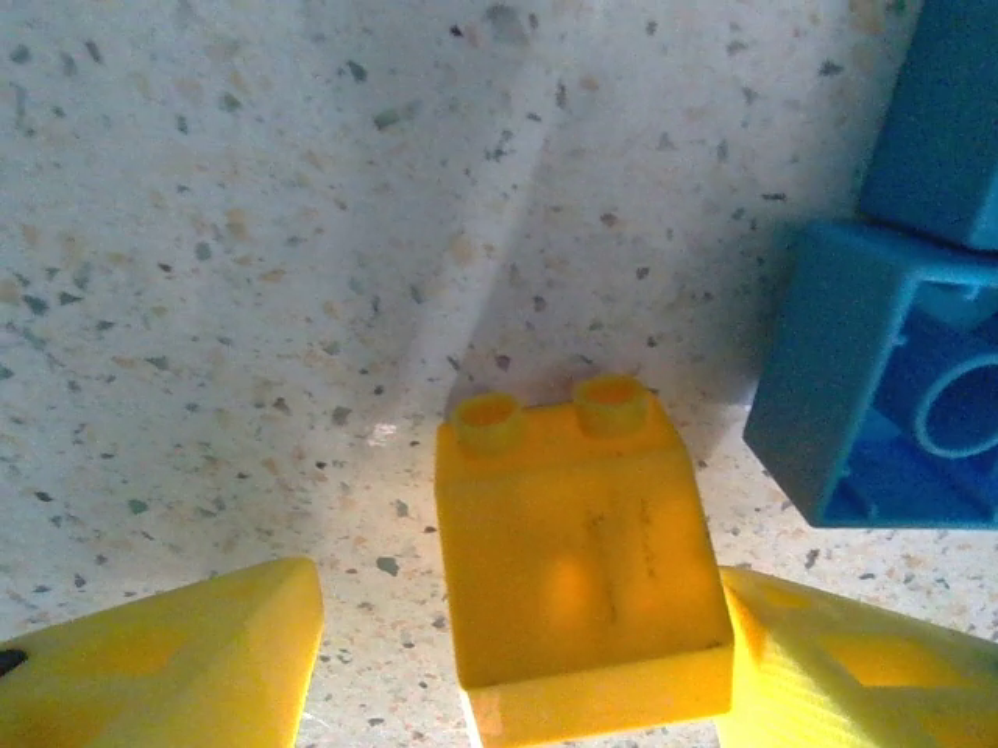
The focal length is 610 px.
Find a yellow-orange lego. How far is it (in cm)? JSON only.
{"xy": [590, 624], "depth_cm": 6.8}
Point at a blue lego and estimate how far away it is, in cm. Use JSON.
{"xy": [847, 440], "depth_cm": 6.7}
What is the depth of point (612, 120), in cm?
7.1
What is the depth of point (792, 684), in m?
0.06
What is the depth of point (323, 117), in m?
0.07
